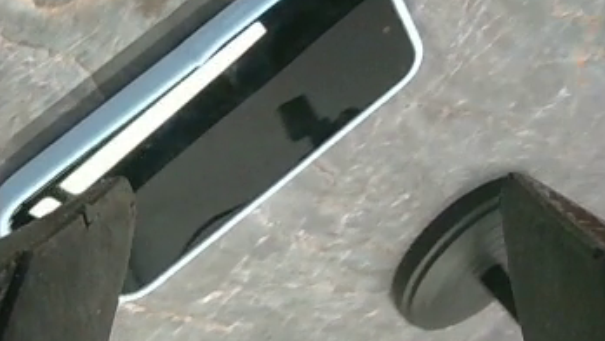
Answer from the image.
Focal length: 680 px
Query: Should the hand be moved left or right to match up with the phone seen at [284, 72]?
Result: Pretty sure it's left.
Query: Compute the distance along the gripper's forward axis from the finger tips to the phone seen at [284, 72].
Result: About 3.0in along the axis.
